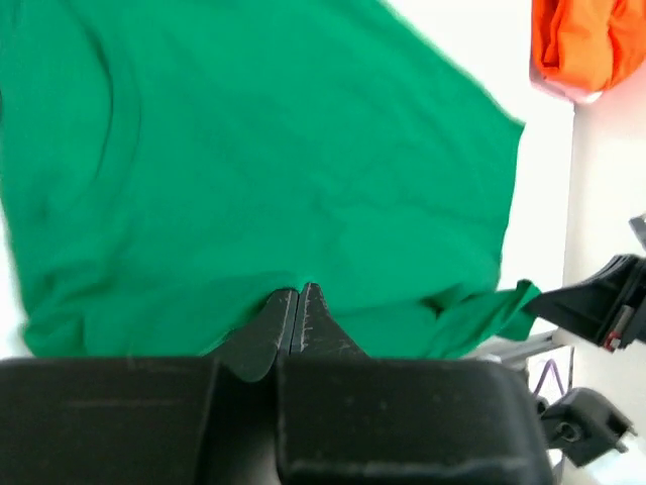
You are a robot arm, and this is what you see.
[request] Can you see whether the point at (372, 17) or the green cloth at (262, 162) is farther from the camera? Answer in a sentence.
[reply] As for the point at (372, 17) and the green cloth at (262, 162), the farther away is the point at (372, 17).
[request] Seen from the camera, which is farther off, the point at (81, 310) or the point at (257, 164)? Answer in a sentence.
[reply] Between the point at (81, 310) and the point at (257, 164), the more distant from the lens is the point at (257, 164).
[request] If you stretched a string from the green cloth at (262, 162) straight to the point at (494, 53), how long would it be? Answer in a sentence.
[reply] The 3D distance between the green cloth at (262, 162) and the point at (494, 53) comes to 38.9 centimetres.
[request] Can you tell how far the point at (393, 190) is from the camera? Answer in a sentence.
[reply] Seen from the camera, the point at (393, 190) lies at a depth of 40.9 centimetres.
[request] Tell me which of the point at (546, 271) and the point at (488, 135) sits nearer to the lens. Answer in a sentence.
[reply] Comparing the point at (546, 271) and the point at (488, 135), the smaller distance from the camera belongs to the point at (488, 135).
[request] What distance is the point at (494, 53) from the camera at? Answer in a sentence.
[reply] The estimated depth of the point at (494, 53) from the camera is 51.3 centimetres.
[request] Estimate the real-world distance between the point at (393, 190) and the point at (546, 271). Answer in a sentence.
[reply] As the crow flies, the point at (393, 190) to the point at (546, 271) is 42.0 centimetres.
